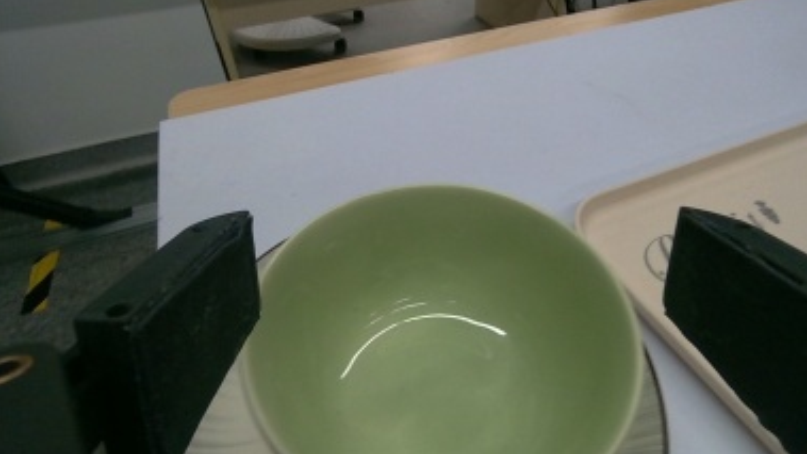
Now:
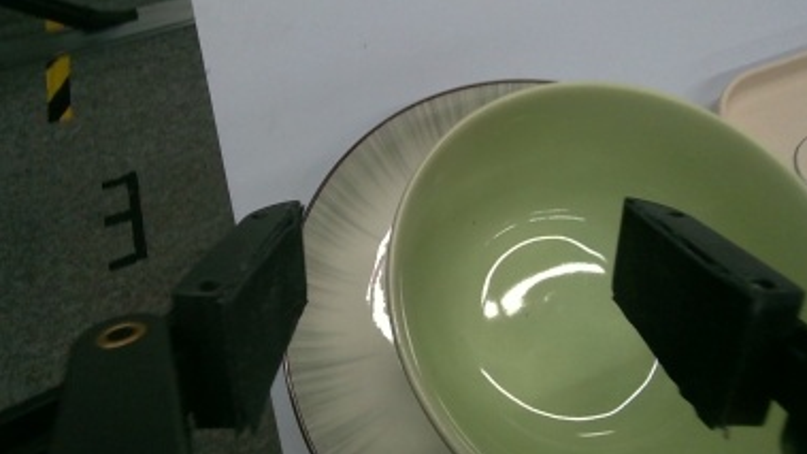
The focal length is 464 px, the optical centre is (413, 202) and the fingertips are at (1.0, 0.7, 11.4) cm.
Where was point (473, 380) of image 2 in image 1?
[343, 449]
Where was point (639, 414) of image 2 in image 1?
out of view
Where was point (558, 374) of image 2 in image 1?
[432, 442]
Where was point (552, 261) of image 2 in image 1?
[425, 338]
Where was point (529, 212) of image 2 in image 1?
[402, 298]
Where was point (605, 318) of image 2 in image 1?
[475, 388]
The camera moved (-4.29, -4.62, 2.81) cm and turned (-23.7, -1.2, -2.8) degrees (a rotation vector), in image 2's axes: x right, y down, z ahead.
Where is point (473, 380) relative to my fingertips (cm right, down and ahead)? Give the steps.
Match in image 1: (343, 449)
Lens distortion: small
Corrected for the turn = (343, 449) rotated by (23.7, 1.2, 2.8) degrees = (354, 234)
Parallax in y = 234 − 380 = -146 px
Pixels from centre = 234 − 202 = 32 px
Depth = (focal length × move down − pixels from centre × move ahead) / parallax = (464 × (-4.62) − 32 × 2.81) / (-146) = (-2143.68 − 89.92) / (-146) = -2233.6 / (-146) = 15.3 cm
Right of the camera = (x − centre x) × depth / focal length = (473 − 413) × 15.3 / 464 = 2.0 cm
Down from the camera = (y − centre y) × depth / focal length = (380 − 202) × 15.3 / 464 = 5.9 cm
Offset = (right, down, depth) − fingertips = (2.0, 5.9, 15.3) − (1.0, 0.7, 11.4) = (1.0, 5.2, 3.9) cm
Between the fingers? no
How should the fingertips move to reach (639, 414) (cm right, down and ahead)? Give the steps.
Match in image 1: out of view, so can't triangulate
Estimated depth ≈ 15.0 cm
Right of the camera = (x − centre x) × depth / focal length = (639 − 413) × 15.0 / 464 = 7.3 cm
Down from the camera = (y − centre y) × depth / focal length = (414 − 202) × 15.0 / 464 = 6.9 cm
Offset = (right, down, depth) − fingertips = (7.3, 6.9, 15.0) − (1.0, 0.7, 11.4) = (6.3, 6.2, 3.6) cm
Between the fingers? no
